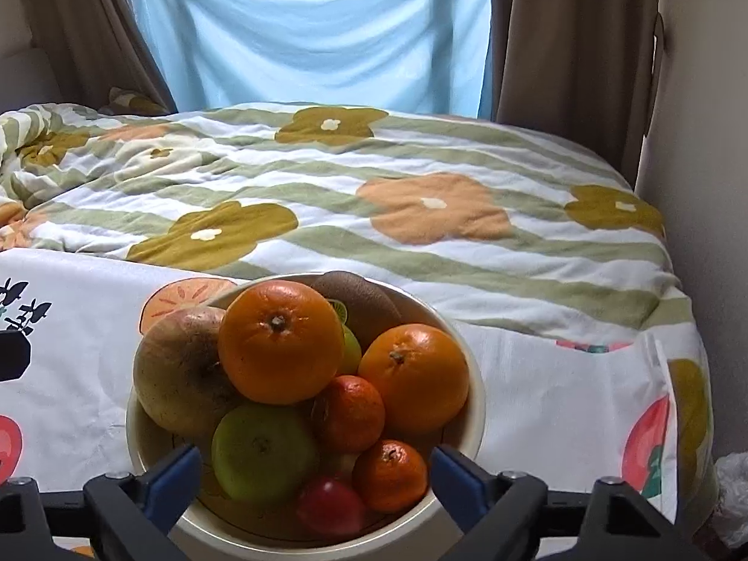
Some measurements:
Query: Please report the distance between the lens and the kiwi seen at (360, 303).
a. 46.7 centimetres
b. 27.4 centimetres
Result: b.
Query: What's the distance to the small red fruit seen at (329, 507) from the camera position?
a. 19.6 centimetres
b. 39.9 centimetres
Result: a.
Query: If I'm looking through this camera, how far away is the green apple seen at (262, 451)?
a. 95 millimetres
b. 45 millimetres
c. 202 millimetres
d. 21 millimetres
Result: c.
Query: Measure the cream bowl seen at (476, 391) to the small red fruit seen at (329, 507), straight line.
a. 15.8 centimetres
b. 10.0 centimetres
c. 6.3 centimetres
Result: b.
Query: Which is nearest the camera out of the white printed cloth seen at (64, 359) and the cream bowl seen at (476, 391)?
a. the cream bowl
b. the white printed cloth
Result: a.
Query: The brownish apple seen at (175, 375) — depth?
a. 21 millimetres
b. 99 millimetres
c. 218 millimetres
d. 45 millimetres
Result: c.
